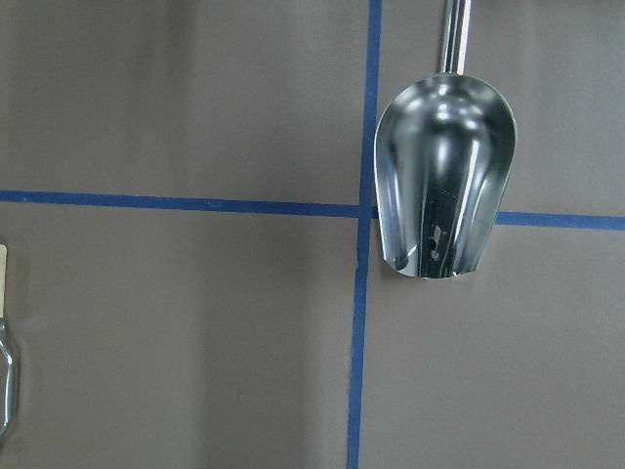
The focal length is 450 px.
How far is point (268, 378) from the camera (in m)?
0.364
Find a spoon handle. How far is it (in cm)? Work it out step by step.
Location: (452, 51)
Edges: (442, 35), (467, 37)
Size in the image = √((467 − 442)² + (37 − 35)²) = 25 px
True size ≈ 1.9 cm
Depth = focal length × true size ÷ size in the image = 450 × 1.9 ÷ 25 = 34.2 cm
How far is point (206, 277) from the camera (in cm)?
37.0
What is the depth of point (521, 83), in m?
0.352
